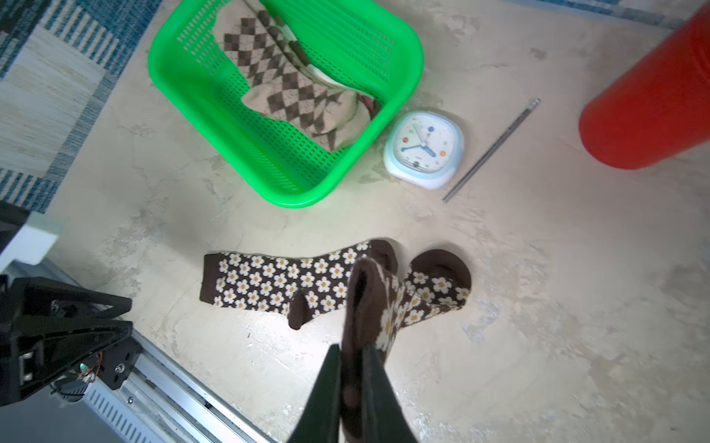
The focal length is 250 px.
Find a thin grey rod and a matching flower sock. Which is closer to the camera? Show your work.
Thin grey rod: pixel (492, 150), depth ≈ 35.6 cm
Matching flower sock: pixel (422, 296), depth ≈ 32.3 cm
Comparison: 32.3 < 35.6
Answer: matching flower sock
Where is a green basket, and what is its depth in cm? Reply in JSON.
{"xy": [293, 200], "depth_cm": 29.7}
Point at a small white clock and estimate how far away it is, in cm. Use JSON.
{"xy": [424, 148], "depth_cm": 34.5}
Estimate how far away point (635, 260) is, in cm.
30.7
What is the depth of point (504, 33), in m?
0.385
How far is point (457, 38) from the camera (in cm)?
39.8
